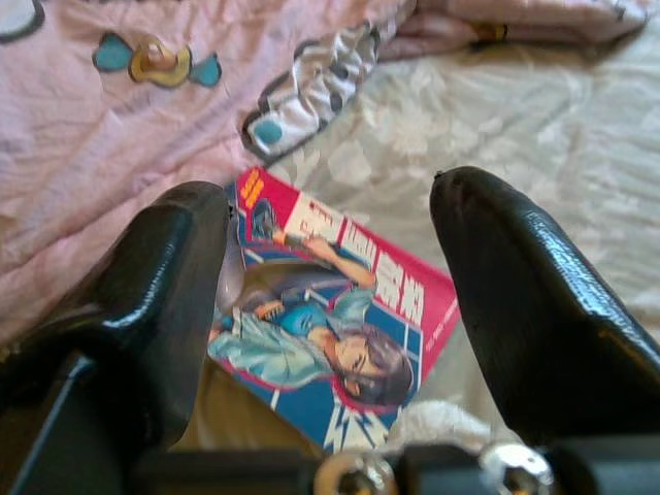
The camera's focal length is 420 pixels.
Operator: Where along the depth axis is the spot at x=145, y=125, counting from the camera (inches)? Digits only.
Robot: 14.8
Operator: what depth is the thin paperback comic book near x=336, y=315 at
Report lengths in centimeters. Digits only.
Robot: 27.4
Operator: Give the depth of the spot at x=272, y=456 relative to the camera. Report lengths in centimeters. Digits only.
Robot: 5.0
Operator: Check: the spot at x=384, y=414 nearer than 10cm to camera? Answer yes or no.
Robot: no
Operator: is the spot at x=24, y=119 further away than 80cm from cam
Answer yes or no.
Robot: no
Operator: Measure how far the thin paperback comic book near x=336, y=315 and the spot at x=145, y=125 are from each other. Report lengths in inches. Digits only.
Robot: 10.0
